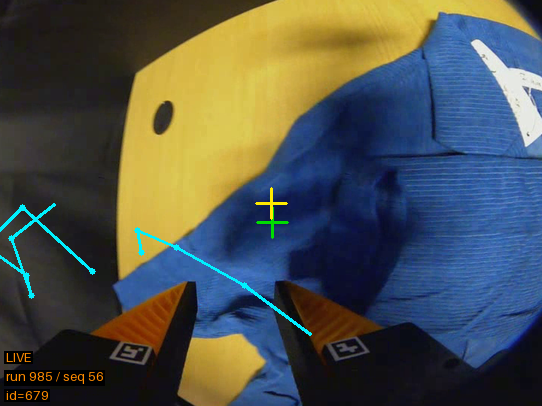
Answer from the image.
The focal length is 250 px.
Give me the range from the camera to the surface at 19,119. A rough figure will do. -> 276 mm
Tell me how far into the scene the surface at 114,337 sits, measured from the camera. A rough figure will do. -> 76 mm
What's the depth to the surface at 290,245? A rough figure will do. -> 204 mm
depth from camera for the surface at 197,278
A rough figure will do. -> 283 mm
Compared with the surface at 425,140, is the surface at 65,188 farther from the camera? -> yes
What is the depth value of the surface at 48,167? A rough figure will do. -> 424 mm
